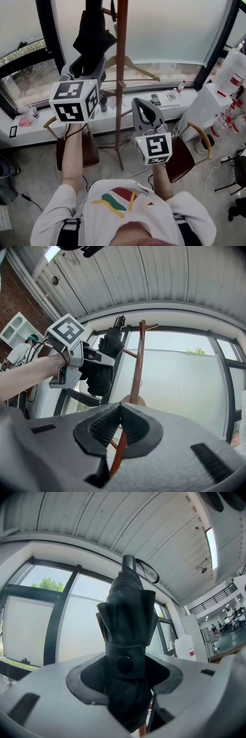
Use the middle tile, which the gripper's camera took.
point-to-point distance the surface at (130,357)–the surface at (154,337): 24 inches
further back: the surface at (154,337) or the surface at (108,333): The surface at (154,337)
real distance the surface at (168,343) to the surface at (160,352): 11 inches
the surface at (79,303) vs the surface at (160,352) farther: The surface at (79,303)
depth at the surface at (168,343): 42 inches
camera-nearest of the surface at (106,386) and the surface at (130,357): The surface at (106,386)
